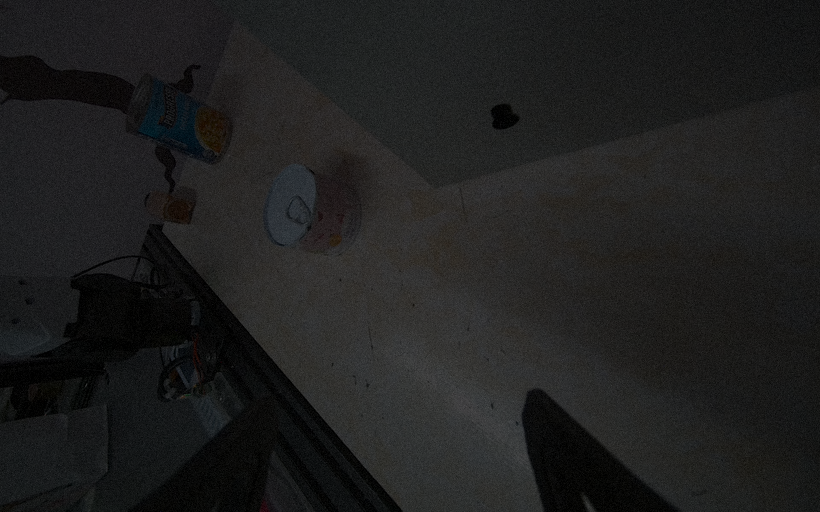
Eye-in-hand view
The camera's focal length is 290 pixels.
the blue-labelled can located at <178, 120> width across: 82 millimetres
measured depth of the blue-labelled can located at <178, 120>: 418 millimetres
